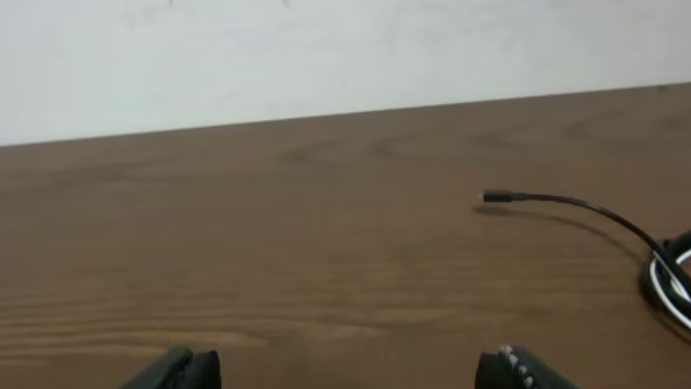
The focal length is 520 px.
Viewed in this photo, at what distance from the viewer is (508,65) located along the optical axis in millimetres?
600

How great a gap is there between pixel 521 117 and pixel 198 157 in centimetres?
35.6

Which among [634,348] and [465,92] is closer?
[634,348]

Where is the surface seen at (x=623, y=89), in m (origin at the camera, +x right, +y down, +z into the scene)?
(0.338, -0.128, 0.620)

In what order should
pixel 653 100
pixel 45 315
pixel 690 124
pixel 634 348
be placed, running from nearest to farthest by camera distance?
pixel 634 348, pixel 45 315, pixel 690 124, pixel 653 100

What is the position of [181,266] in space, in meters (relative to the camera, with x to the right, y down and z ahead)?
(-0.126, 0.055, 0.394)

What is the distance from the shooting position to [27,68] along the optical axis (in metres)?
0.57

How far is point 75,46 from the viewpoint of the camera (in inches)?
22.22

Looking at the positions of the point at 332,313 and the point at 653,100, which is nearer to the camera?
the point at 332,313

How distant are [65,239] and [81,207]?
5.0 centimetres

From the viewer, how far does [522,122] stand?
0.56 meters

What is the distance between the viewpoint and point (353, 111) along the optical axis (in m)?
0.62

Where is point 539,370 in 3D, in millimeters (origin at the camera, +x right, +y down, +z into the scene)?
(31, 28, 81)

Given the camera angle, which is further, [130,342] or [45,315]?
[45,315]

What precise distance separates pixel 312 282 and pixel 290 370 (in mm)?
77

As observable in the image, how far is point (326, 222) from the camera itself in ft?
1.41

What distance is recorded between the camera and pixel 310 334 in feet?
1.07

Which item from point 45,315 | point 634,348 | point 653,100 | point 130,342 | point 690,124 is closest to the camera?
point 634,348

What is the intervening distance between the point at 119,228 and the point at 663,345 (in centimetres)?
41.3

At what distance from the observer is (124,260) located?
406 millimetres

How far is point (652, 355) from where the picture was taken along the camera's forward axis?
0.29 m

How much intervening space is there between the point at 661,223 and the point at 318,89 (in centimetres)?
37.6

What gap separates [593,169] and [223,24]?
15.95 inches
